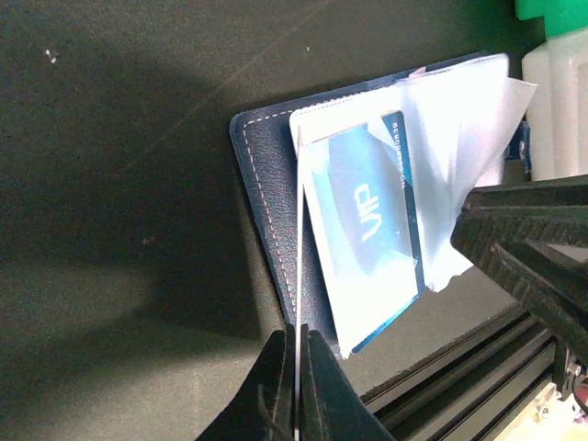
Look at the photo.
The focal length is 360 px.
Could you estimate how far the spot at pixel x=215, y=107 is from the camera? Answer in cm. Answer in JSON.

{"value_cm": 10.8}

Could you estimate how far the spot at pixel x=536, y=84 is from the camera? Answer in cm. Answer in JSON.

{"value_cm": 20.1}

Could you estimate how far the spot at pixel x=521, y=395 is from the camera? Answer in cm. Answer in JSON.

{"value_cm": 29.2}

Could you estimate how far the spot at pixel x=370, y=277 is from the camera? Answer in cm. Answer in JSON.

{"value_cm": 14.1}

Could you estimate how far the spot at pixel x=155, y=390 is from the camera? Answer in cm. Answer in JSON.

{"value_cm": 10.9}

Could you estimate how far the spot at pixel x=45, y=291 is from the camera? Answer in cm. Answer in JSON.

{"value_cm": 8.9}

